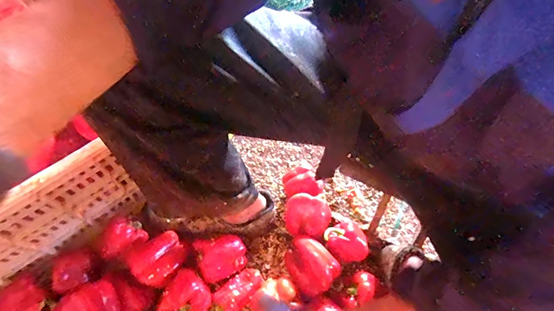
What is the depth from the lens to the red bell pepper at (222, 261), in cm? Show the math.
Opposite edges: (200, 272), (244, 245)
True size across the view ≈ 9.7 cm
Size in pixels = √((244 − 200)² + (272 − 245)²) = 52 px
Focal length ≈ 340 px
Depth = focal length × true size / size in pixels = 340 × 9.7 / 52 = 63.4 cm
